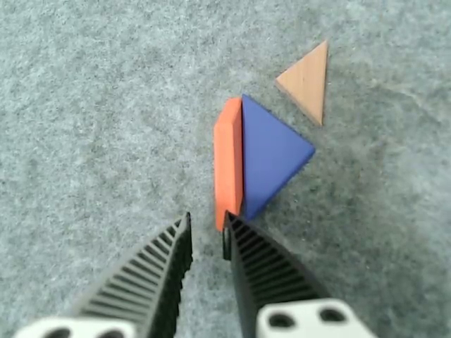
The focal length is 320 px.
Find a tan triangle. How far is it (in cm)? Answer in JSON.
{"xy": [308, 80], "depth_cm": 15.1}
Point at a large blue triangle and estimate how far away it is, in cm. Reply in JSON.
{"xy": [271, 151], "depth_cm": 14.4}
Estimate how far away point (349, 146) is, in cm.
14.6
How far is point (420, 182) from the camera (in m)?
0.14
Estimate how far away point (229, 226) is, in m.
0.12
